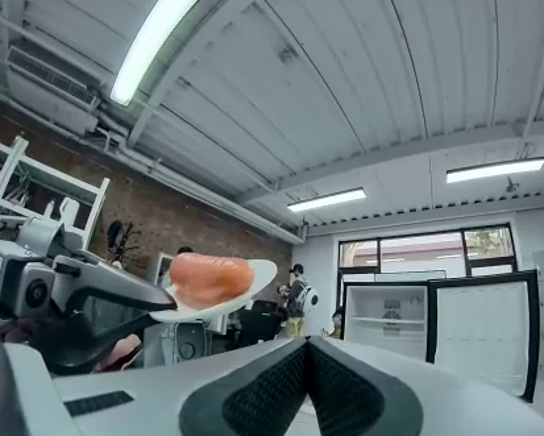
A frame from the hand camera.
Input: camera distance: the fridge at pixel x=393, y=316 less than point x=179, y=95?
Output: Yes.
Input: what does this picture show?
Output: a robot gripper holds a white plate with a shiny orange-pink item on it, in a workshop-like room with an open fridge.
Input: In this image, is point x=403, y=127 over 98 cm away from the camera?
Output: Yes.
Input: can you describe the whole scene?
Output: it's a wide, tilted view of an industrial-looking room with a white ribbed ceiling, strip lights and a brown brick wall. on the left a robot gripper is holding a white plate with a glossy orange-pink item on it, and on the right a fridge stands open near a window. there are people and some equipment in the background.
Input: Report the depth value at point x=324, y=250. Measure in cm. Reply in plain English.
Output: About 402 cm from the camera.
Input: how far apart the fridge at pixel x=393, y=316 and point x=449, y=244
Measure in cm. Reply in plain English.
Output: About 310 cm apart.
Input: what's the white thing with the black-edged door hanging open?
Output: a fridge
